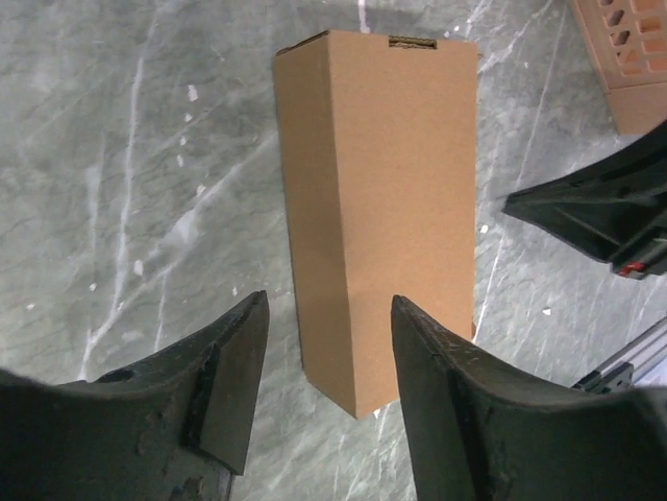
Question: camera to the box near (386, 198) distance pls
Measure in inches.
Answer: 7.5

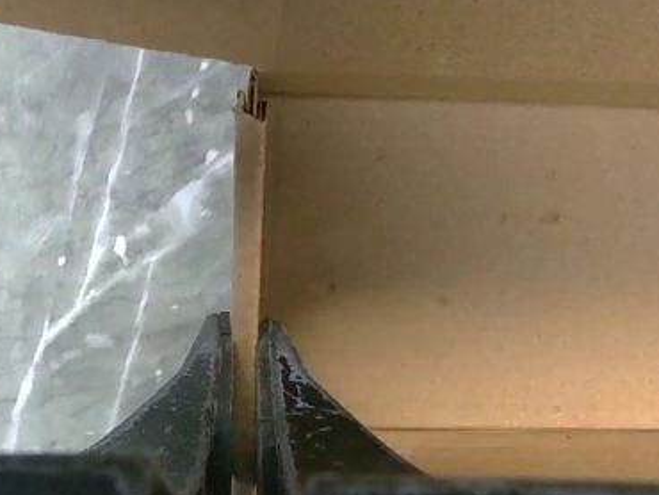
Question: camera to pixel (595, 150) distance pls
Measure in inches.
Answer: 6.3

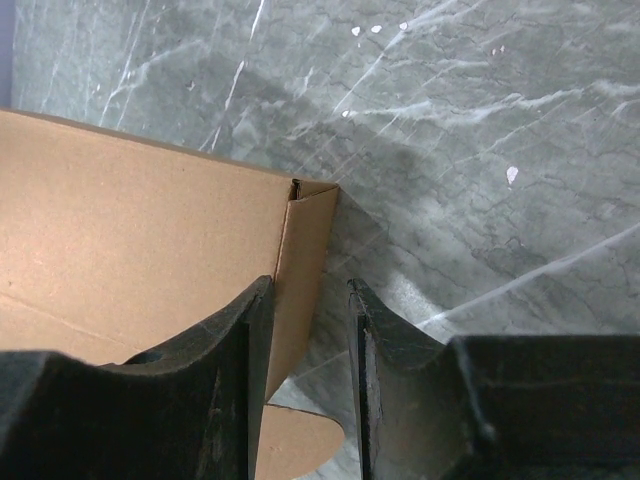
Question: camera to the box near (130, 220) distance pls
Measure in inches.
Answer: 6.8

